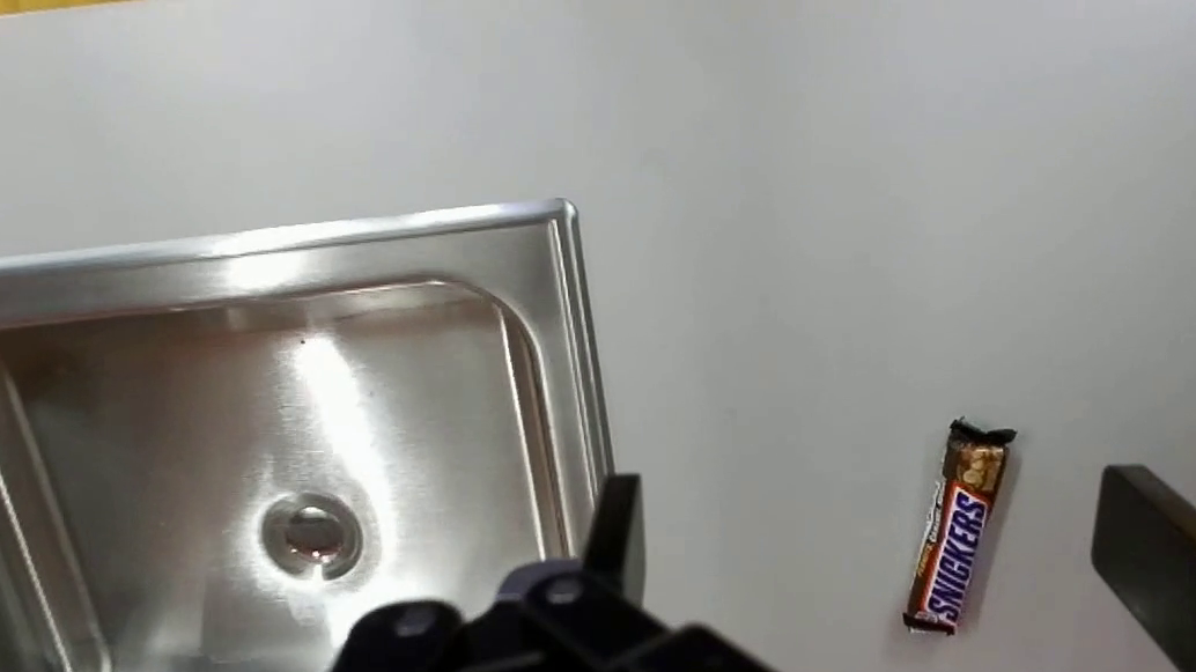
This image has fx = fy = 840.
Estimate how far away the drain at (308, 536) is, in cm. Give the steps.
Actual size ~ 6.7 cm
Edge pixels: (263, 536), (359, 536)
Size in the image = 359 - 263 = 96 px
Distance from the camera = focal length * actual size / size in the image = 840 * 6.7 / 96 = 58.6 cm
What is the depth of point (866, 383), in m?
0.448
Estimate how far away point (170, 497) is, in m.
0.583
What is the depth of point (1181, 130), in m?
0.408
